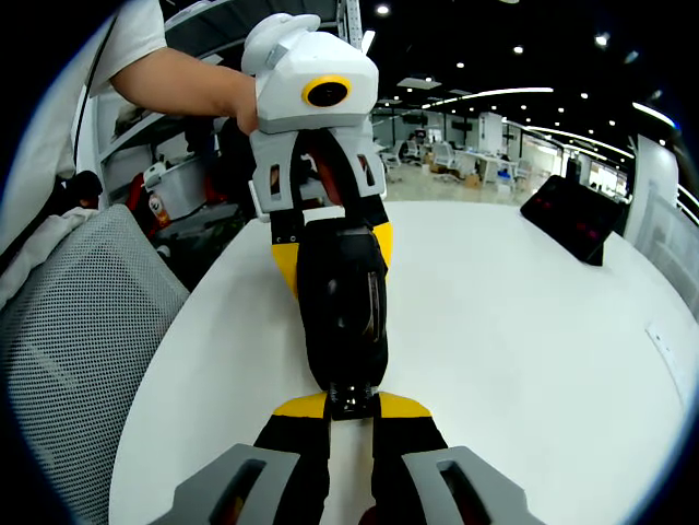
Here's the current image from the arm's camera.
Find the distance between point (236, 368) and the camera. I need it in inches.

5.9 inches

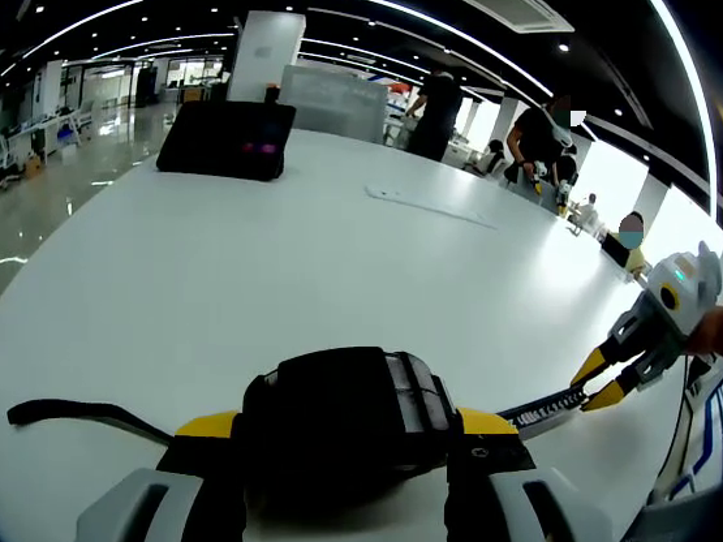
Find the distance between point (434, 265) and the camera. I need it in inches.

13.4 inches

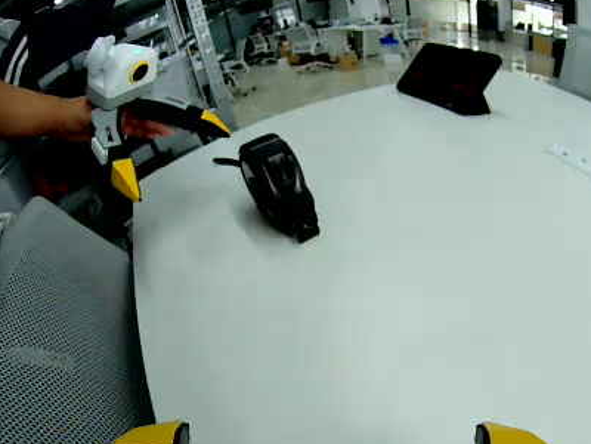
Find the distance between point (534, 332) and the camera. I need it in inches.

6.7 inches

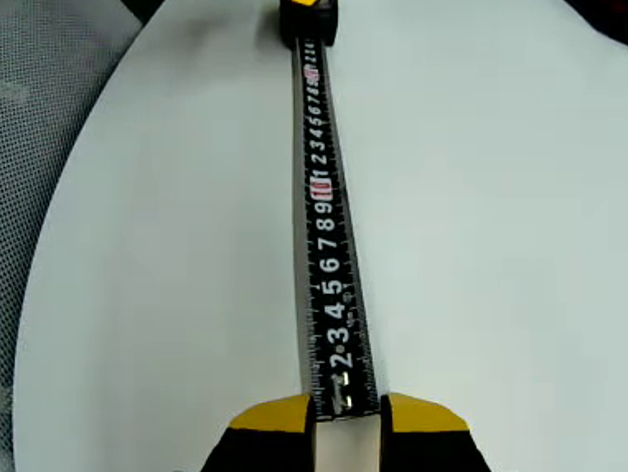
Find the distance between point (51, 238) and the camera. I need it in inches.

6.8 inches

